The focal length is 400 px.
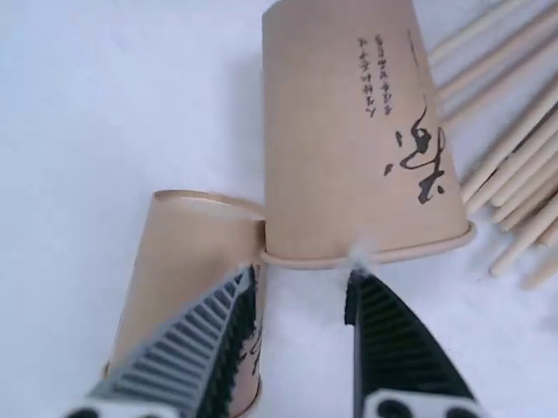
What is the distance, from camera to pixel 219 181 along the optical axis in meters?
0.19

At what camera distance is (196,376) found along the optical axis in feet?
0.29

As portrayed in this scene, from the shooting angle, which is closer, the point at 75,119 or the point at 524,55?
the point at 524,55

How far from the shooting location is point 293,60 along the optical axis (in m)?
0.12

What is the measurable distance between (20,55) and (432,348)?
9.20 inches

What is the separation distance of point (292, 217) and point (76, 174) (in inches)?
5.67

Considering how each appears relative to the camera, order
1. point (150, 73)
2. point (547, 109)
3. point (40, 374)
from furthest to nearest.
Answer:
point (40, 374) → point (150, 73) → point (547, 109)

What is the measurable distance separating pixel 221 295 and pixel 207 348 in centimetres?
2.1

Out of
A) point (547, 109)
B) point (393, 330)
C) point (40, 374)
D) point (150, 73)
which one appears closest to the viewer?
point (393, 330)

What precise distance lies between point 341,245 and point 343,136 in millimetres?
33

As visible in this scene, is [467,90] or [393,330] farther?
[467,90]

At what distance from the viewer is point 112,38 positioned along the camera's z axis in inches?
7.56

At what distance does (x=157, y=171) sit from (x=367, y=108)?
12.2 cm

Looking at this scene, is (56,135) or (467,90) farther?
(56,135)

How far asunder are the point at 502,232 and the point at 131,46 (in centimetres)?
18.5

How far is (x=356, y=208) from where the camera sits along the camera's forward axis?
11.8 cm

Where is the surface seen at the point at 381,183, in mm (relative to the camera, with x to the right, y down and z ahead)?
(30, -7, 116)

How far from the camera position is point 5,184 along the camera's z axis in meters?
0.23

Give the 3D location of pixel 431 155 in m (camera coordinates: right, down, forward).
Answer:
(0.045, -0.016, 0.119)

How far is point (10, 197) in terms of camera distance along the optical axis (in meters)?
0.23

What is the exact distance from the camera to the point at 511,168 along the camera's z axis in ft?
0.51

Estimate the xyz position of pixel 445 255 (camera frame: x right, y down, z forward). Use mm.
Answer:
(72, 20, 173)

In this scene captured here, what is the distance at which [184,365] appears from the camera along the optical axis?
0.296 ft
